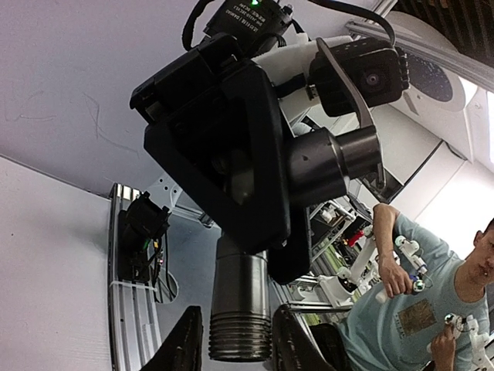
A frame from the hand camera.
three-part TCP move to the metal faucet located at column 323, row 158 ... 0.028 meters right, 0.056 meters up, 0.020 meters forward.
